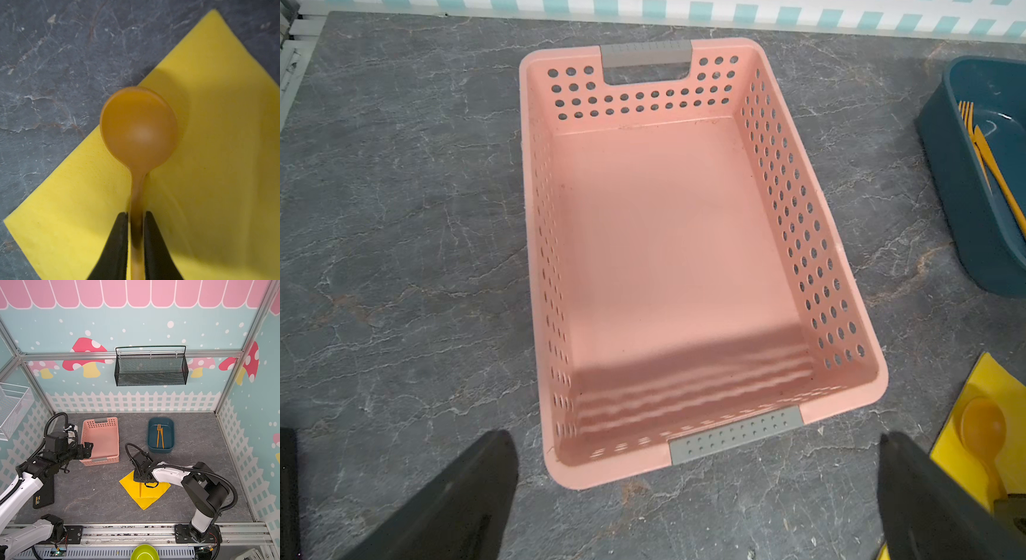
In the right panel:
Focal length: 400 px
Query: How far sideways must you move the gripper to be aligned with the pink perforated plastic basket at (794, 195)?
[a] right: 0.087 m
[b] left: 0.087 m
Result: [a] right: 0.087 m
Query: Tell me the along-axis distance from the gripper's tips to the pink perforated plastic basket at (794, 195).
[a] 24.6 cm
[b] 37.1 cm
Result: [a] 24.6 cm
